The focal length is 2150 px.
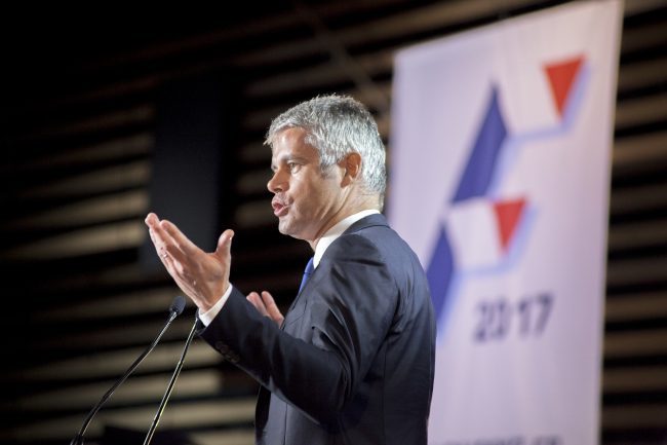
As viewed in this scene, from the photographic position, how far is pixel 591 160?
9.17 meters

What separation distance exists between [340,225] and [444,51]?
566 cm

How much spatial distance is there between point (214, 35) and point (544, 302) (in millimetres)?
6255

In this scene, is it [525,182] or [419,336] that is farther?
[525,182]

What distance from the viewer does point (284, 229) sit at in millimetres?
5305

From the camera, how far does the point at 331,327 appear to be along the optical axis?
4.39 meters

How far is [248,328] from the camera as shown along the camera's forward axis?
428 cm

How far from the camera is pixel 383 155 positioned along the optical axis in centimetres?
559

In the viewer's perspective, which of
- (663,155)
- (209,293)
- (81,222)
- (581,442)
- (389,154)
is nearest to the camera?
(209,293)

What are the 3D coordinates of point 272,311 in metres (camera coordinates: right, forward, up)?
(-0.17, 5.84, -0.24)

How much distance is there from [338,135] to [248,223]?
339 inches

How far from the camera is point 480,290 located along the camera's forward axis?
965cm

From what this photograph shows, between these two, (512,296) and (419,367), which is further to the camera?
(512,296)

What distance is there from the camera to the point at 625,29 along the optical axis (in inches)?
437

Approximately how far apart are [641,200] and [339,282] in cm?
636

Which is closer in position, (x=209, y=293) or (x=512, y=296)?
(x=209, y=293)

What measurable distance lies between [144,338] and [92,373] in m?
0.49

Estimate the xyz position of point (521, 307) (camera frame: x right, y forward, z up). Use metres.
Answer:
(0.81, 9.26, -0.37)

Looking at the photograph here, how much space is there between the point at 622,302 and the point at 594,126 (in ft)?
5.51

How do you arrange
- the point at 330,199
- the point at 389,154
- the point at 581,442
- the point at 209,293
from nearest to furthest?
the point at 209,293
the point at 330,199
the point at 581,442
the point at 389,154

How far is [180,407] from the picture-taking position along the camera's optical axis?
13.9 meters

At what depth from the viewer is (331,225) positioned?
5.20 metres

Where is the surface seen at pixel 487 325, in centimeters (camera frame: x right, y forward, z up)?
(68, 948, -45)
